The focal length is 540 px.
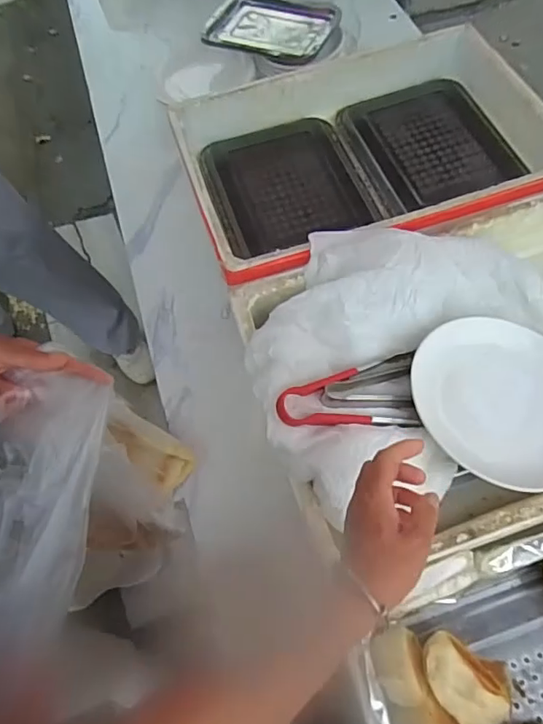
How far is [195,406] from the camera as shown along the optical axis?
80.8 cm

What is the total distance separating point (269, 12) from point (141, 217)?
20.61 inches

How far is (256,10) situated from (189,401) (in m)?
0.855

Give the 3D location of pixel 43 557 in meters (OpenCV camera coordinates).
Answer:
(-0.192, 0.165, 0.458)

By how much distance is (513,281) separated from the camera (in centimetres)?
71.2

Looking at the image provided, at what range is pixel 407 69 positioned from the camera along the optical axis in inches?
39.96

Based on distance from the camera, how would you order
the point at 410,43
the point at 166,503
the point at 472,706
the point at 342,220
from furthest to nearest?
1. the point at 410,43
2. the point at 342,220
3. the point at 166,503
4. the point at 472,706

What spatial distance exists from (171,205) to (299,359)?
0.486 meters

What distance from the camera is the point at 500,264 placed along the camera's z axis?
0.714 metres

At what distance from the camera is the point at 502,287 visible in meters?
0.715

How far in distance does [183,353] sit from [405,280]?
1.171 ft

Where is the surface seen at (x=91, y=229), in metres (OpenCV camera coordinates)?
(-0.623, -0.460, 1.877)

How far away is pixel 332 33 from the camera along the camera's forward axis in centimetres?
105.9

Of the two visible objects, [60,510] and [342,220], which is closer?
[60,510]

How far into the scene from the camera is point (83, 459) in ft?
1.539

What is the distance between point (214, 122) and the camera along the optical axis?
3.242ft

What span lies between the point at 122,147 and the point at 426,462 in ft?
2.777

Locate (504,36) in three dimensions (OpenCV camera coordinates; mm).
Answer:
(993, -1386, 2284)

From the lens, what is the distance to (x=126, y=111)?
3.616 ft

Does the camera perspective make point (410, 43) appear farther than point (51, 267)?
No

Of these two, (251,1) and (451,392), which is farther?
(251,1)

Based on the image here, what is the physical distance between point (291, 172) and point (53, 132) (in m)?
1.647

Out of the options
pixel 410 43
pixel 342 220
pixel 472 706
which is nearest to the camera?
pixel 472 706
